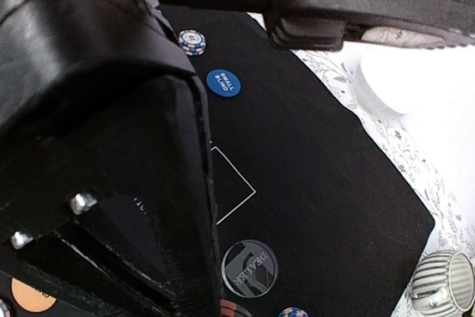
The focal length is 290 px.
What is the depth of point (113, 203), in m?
0.286
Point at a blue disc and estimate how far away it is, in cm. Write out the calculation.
Pixel: (223, 82)
Edge pixels: (206, 76), (240, 89)
Span in the image = sqrt((240 - 206)**2 + (89 - 76)**2) = 36 px
Actual span ~ 4.9 cm
Distance from the camera = focal length * actual span / span in the image = 290 * 4.9 / 36 = 39.5 cm
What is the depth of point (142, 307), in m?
0.078
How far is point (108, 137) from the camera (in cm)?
4.2
